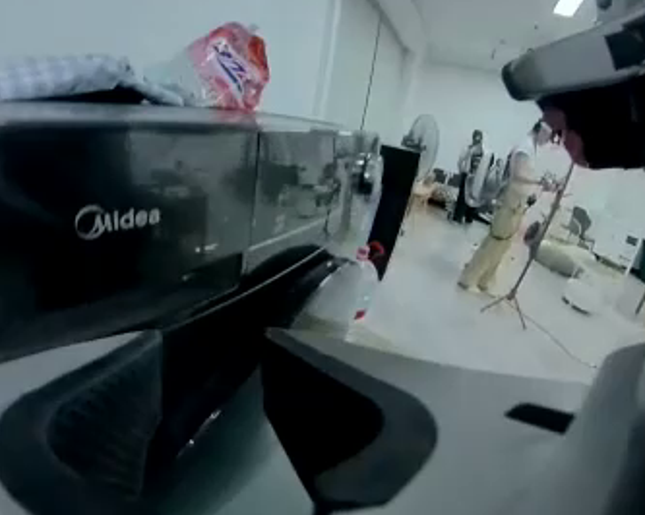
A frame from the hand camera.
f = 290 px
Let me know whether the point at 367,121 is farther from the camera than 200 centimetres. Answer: Yes.
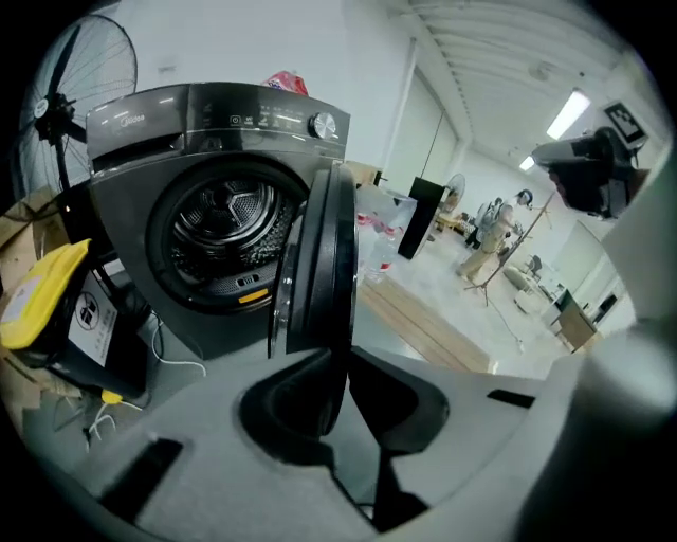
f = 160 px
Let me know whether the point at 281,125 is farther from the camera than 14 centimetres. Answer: Yes.
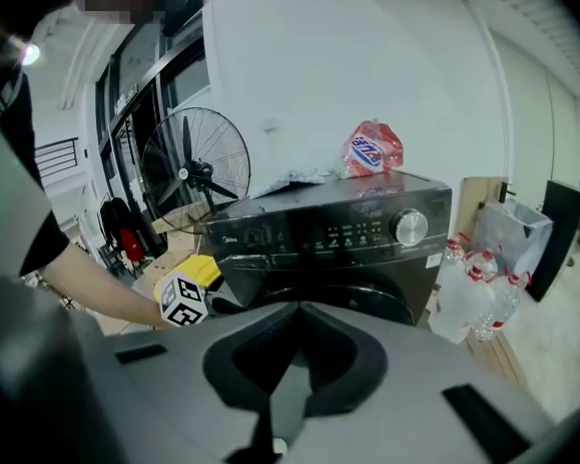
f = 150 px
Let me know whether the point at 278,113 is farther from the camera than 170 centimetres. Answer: No.
